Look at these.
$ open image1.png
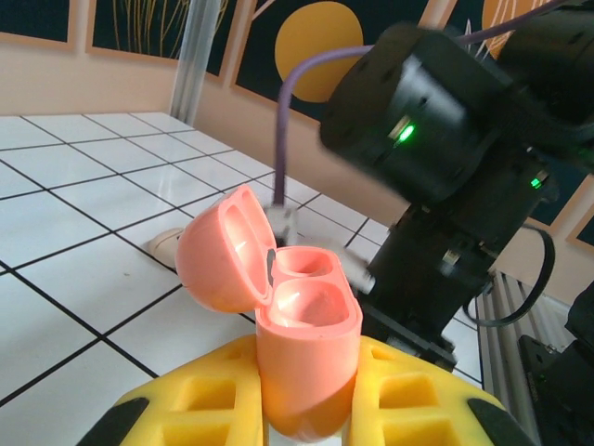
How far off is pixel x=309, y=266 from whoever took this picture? 97 millimetres
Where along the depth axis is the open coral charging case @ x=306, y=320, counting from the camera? 79 millimetres
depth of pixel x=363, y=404 62 millimetres
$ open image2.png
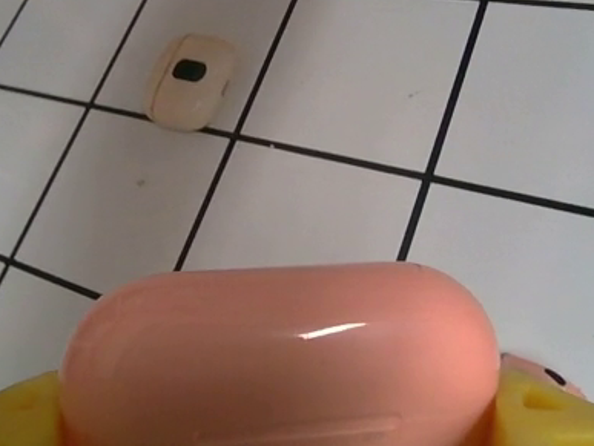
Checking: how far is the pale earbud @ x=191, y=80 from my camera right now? 301 millimetres
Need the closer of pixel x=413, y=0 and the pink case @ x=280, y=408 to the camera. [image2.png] The pink case @ x=280, y=408
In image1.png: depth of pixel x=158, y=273 349 millimetres
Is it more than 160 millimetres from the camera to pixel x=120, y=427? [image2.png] No
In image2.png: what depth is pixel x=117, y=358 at 71 millimetres
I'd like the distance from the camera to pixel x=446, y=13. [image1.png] 599 millimetres
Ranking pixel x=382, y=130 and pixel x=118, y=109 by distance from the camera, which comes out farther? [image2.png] Pixel x=118, y=109
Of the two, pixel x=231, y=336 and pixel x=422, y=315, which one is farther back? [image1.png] Pixel x=231, y=336
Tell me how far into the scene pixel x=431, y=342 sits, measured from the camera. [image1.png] 183 millimetres
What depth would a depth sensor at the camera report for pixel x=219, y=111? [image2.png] 318 millimetres
